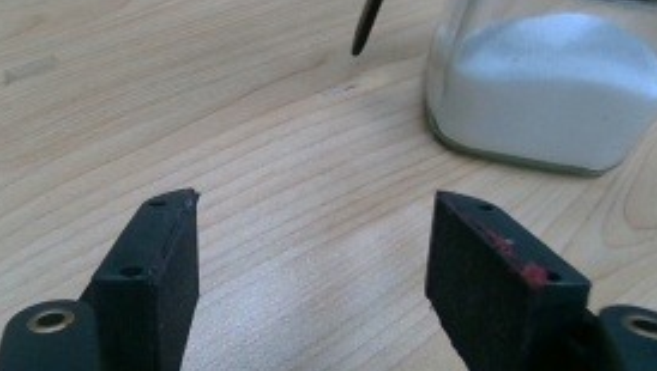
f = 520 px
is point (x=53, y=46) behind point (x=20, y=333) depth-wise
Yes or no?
Yes
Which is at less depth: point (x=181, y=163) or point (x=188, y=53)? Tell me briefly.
It's point (x=181, y=163).
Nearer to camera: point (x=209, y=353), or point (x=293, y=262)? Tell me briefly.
Point (x=209, y=353) is closer to the camera.
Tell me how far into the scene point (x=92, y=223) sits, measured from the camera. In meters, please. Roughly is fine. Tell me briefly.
0.15m or so.
